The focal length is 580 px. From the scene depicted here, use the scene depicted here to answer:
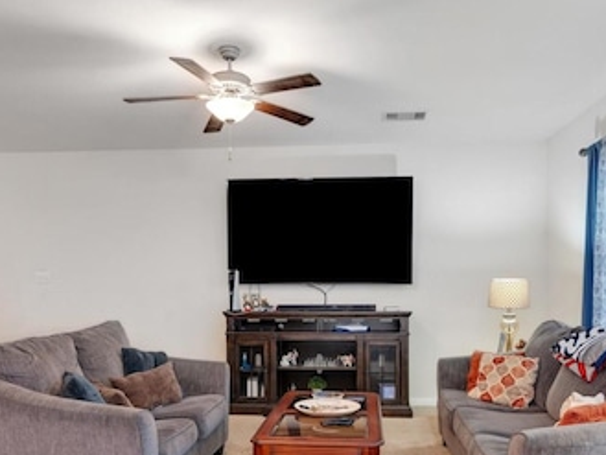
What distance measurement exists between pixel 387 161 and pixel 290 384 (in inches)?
88.6

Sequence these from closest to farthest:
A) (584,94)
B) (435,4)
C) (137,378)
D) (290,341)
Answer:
1. (435,4)
2. (137,378)
3. (584,94)
4. (290,341)

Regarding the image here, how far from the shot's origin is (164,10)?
2834 millimetres

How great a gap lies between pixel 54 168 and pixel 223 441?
343 cm

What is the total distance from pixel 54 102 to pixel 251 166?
74.9 inches

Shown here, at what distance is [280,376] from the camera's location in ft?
16.6

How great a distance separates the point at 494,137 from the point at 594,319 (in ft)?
6.33

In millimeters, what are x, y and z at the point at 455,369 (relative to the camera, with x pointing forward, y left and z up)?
(4000, -1090, -1015)

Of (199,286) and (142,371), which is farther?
(199,286)

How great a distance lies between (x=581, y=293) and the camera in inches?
175

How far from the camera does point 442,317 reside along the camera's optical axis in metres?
5.31

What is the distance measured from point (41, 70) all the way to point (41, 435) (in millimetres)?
2208

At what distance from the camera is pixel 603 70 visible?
3.65 m

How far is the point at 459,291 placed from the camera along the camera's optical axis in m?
5.32

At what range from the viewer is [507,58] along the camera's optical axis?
11.2 feet

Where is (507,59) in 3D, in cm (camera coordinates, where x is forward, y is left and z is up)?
(345, -119, 96)

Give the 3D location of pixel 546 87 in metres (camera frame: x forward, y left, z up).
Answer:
(3.92, -1.62, 0.91)

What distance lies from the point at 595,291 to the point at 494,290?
722 mm

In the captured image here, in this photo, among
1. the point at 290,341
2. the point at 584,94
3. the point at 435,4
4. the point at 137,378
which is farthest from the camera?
the point at 290,341

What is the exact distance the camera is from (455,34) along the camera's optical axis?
309cm

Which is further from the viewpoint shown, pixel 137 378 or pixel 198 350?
pixel 198 350

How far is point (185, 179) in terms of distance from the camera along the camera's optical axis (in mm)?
5641

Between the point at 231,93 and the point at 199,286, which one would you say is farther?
the point at 199,286
